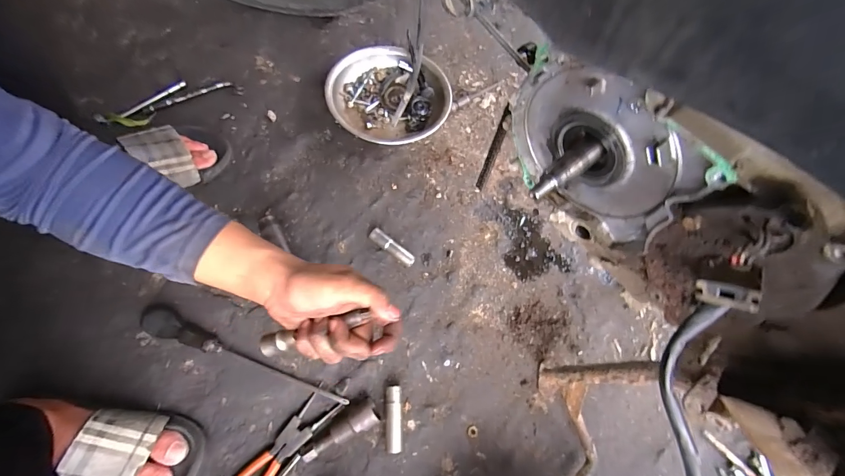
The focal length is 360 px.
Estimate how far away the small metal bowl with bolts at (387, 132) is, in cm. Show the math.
Opposite edges: (324, 95), (453, 95)
True size ≈ 22.4 cm
Size in pixels = 453 - 324 = 129 px
Depth = focal length · true size / size in pixels = 360 · 22.4 / 129 = 62.5 cm
